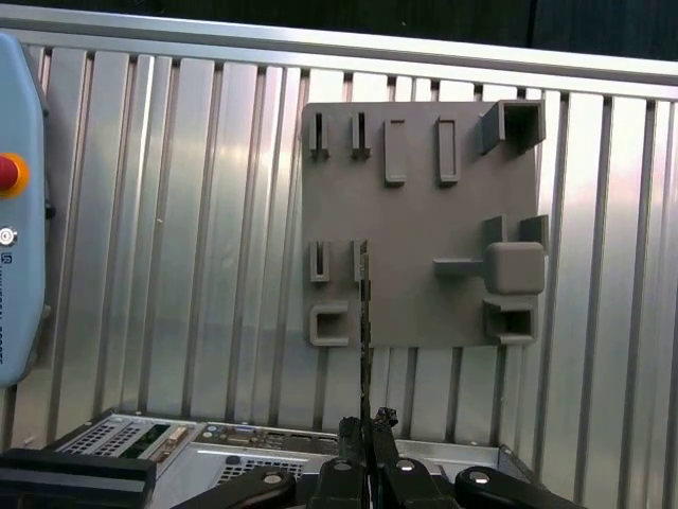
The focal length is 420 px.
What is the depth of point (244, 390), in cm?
37.3
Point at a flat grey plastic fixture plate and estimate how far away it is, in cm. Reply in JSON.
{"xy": [424, 202], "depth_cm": 37.0}
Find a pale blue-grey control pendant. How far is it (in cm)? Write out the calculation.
Location: (16, 255)
Edge pixels: (22, 47), (22, 375)
Size in pixels = 375 − 47 = 328 px
Actual size ≈ 27.1 cm
Distance = focal length × actual size ÷ size in pixels = 420 × 27.1 ÷ 328 = 34.7 cm
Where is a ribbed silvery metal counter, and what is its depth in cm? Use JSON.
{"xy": [191, 212], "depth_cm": 37.6}
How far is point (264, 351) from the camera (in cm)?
37.4
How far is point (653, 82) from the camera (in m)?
0.385
